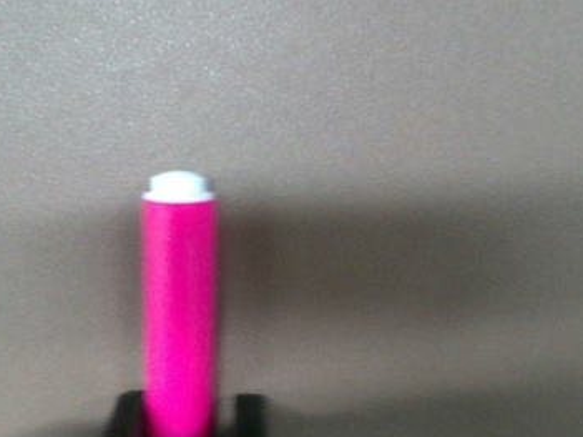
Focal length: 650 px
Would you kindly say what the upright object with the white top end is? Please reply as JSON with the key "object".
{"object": "a bright pink cylinder, possibly a marker"}

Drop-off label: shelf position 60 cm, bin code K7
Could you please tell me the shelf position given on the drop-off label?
60 cm

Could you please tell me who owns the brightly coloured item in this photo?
I'm sorry, but the photo can't show who owns it.

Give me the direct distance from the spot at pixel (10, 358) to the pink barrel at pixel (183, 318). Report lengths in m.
0.048 m.

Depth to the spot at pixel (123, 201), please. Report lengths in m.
0.148 m.

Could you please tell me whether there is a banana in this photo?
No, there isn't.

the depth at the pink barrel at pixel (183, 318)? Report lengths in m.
0.140 m.

